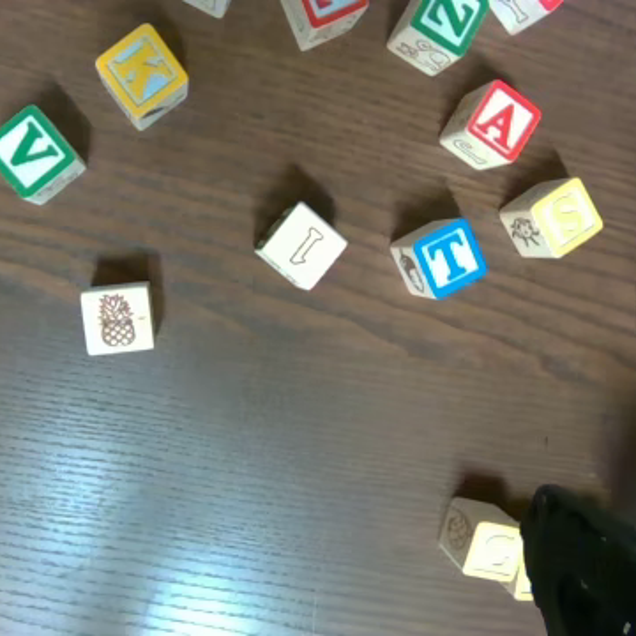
A gripper closing on the pineapple block located at (119, 302) needs an opening of about 1.2 inches.
The yellow-topped cube located at (142, 73) is at a depth of 9.8 inches.
